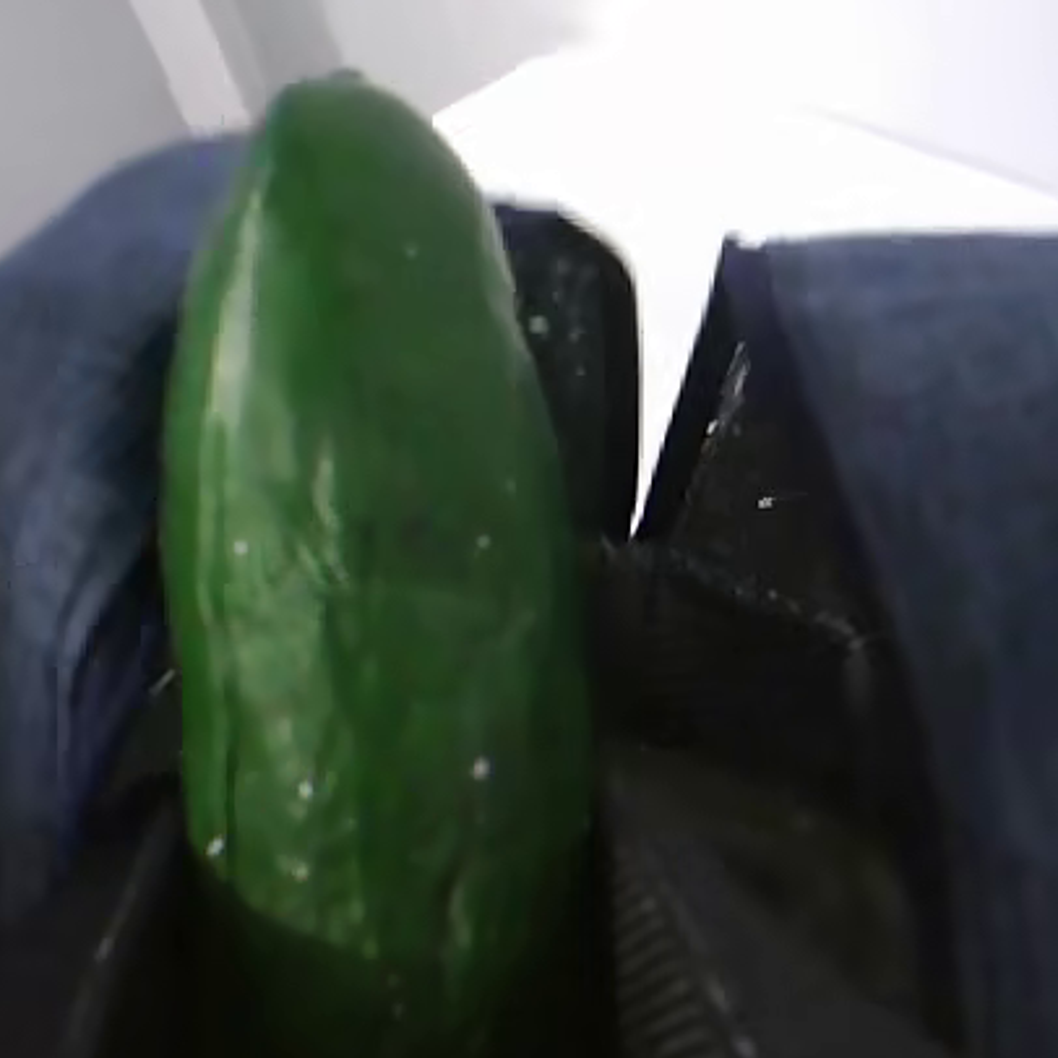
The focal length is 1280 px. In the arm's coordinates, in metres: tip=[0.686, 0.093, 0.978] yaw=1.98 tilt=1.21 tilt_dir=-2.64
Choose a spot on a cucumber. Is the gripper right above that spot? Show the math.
Cucumber: at (371, 553)
Going straight down, the gripper lands at: (384, 846)
Gap right in the image ~ 0.008 m
Gap up in the image ~ -0.001 m
Image right, in the arm's axes = (cos(yaw), sin(yaw)) = (cos(1.98), sin(1.98)) = (-0.398, 0.917)
Image up, in the arm's axes = (-sin(yaw), cos(yaw)) = (-0.917, -0.398)
Move = gap right * image right + gap up * image up = 0.008 * (-0.398, 0.917) + (-0.001) * (-0.917, -0.398) = (-0.002, 0.008) m
New position = tip + move = (0.686, 0.093) + (-0.002, 0.008) = (0.684, 0.101) m
Distance to move = sqrt((-0.002)**2 + 0.008**2) = 0.008 m
Lined up (within 0.02 m)? 0.008 < 0.02, so yes
